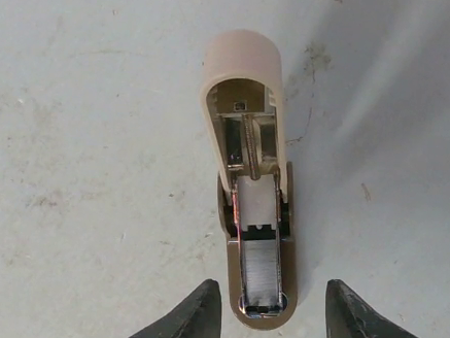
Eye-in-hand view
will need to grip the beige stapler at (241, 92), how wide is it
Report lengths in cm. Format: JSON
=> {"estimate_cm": 2.5}
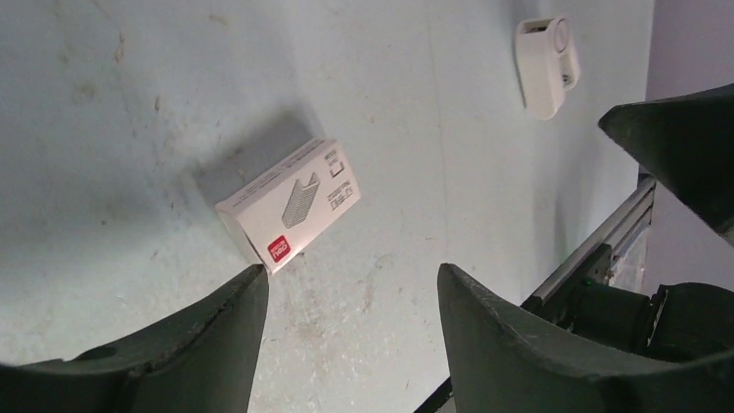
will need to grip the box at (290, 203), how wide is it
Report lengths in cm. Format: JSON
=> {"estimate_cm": 3.2}
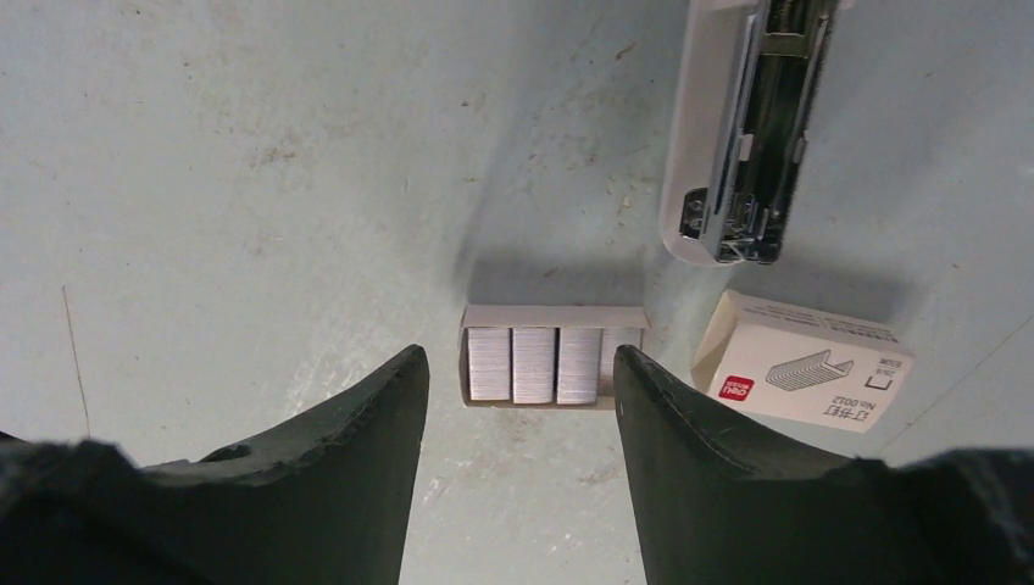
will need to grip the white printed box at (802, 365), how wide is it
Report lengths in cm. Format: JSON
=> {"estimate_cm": 3.3}
